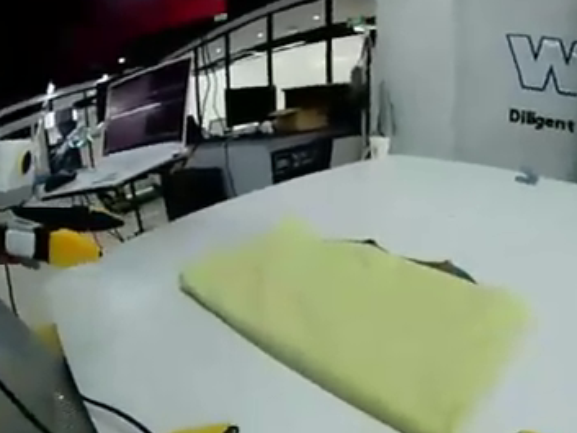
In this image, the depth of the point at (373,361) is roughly 26 centimetres.
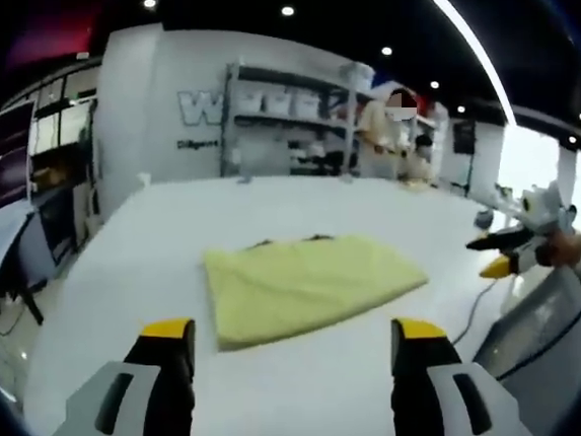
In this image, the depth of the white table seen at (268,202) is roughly 74 centimetres.
